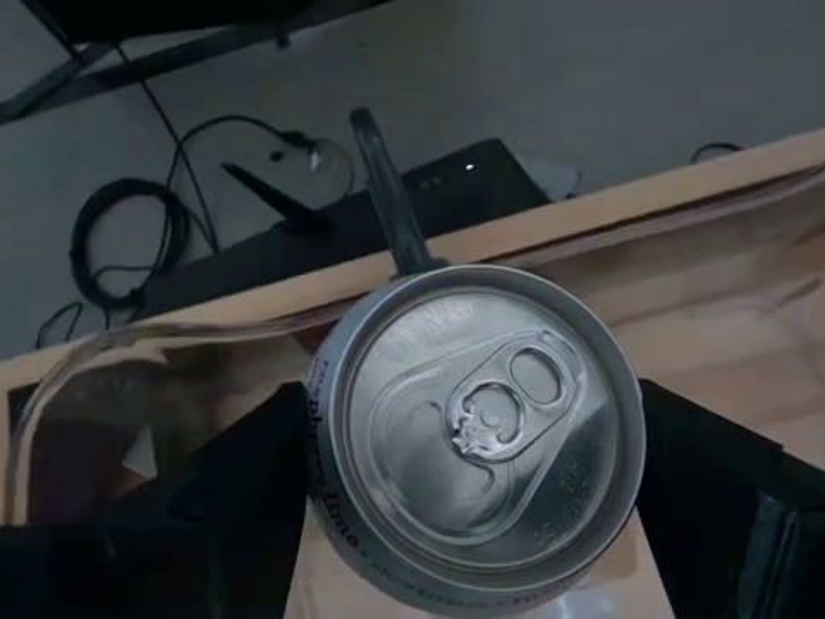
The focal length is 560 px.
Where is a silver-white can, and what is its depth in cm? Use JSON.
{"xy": [478, 427], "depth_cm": 9.1}
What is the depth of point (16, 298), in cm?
119.4
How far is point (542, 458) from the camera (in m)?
0.091
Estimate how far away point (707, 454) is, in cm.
7.4
